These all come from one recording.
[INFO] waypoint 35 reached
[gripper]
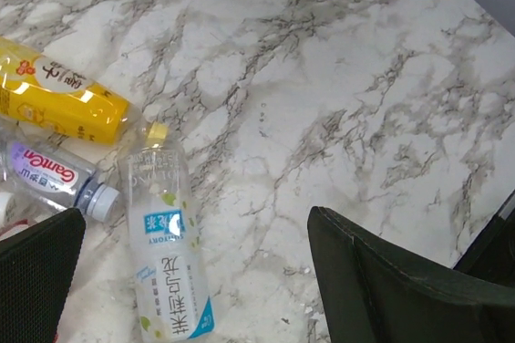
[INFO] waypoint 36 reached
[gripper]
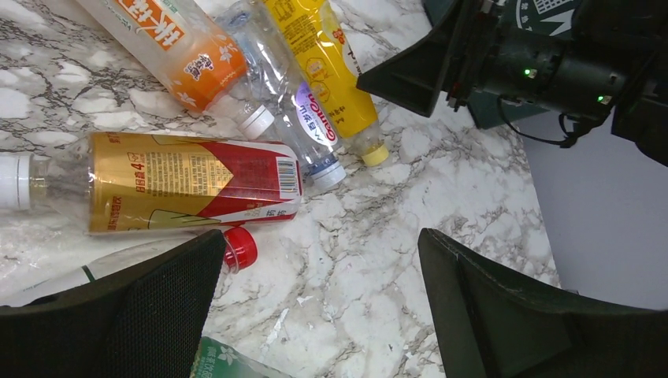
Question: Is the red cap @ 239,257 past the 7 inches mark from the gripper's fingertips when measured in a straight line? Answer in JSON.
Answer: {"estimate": false}

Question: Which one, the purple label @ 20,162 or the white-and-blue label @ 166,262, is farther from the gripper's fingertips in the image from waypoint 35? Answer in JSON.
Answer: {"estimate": "purple label"}

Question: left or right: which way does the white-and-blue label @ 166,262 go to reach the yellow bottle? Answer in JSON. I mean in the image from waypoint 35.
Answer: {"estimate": "left"}

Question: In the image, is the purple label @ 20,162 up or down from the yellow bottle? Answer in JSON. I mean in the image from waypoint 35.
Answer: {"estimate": "down"}

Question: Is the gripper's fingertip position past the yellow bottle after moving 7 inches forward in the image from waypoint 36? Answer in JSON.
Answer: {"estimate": false}

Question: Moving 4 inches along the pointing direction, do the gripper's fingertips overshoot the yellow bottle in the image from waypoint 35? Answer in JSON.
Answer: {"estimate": false}

